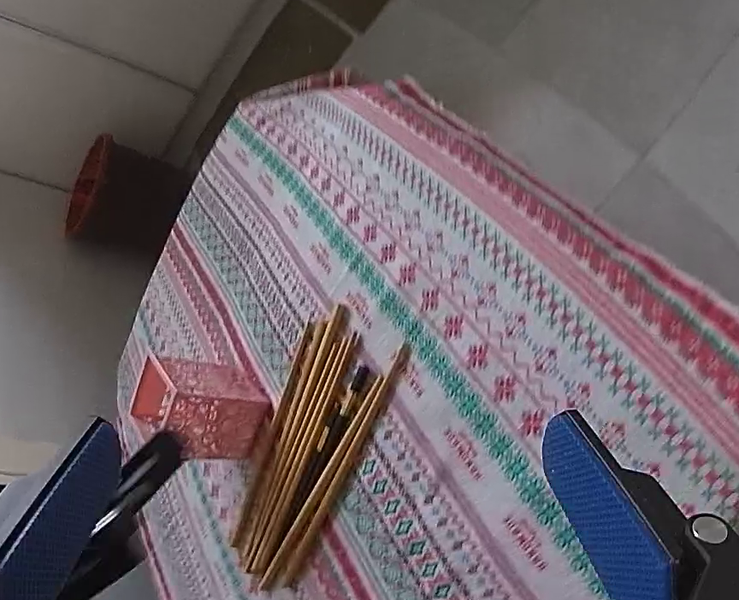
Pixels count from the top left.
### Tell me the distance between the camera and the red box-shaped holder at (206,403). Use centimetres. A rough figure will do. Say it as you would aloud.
Forty-three centimetres

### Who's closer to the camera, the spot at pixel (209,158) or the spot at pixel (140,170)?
The spot at pixel (209,158)

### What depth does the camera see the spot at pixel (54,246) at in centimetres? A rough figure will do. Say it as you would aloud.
One hundred five centimetres

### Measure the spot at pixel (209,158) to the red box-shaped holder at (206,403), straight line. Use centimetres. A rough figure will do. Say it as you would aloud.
Thirty-four centimetres

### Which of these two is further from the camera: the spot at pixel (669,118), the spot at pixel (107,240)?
The spot at pixel (107,240)

